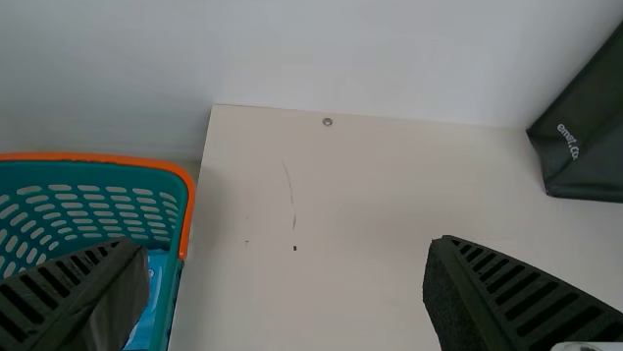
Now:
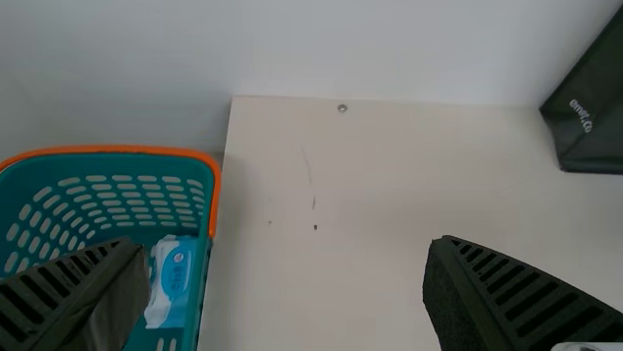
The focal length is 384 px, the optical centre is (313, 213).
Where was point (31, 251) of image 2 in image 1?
out of view
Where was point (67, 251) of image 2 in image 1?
[25, 263]
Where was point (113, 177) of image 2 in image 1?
[79, 187]
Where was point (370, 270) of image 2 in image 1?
[350, 296]
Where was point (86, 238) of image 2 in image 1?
[48, 250]
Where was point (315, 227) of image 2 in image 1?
[294, 247]
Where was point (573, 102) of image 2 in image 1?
[560, 127]
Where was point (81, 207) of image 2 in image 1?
[43, 218]
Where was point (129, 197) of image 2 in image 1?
[96, 208]
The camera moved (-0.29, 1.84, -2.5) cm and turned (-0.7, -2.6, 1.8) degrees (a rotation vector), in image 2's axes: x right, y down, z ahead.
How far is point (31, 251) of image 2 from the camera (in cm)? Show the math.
Match in image 1: out of view, so can't triangulate
Estimated depth: about 48.0 cm
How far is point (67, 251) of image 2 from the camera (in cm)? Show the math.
Match in image 1: (25, 263)
Lens distortion: small
With the camera's turn undone = (25, 263) rotated by (0.7, 2.6, -1.8) degrees = (53, 265)
Parallax in x = 53 - 67 = -14 px
Pixels from centre = 53 - 313 = -260 px
Depth = (focal length * move right - pixels from centre * move ahead) / parallax = (384 * (-0.29) - (-260) * (-2.5)) / (-14) = (-111.36 - 650) / (-14) = -761.36 / (-14) = 54.4 cm
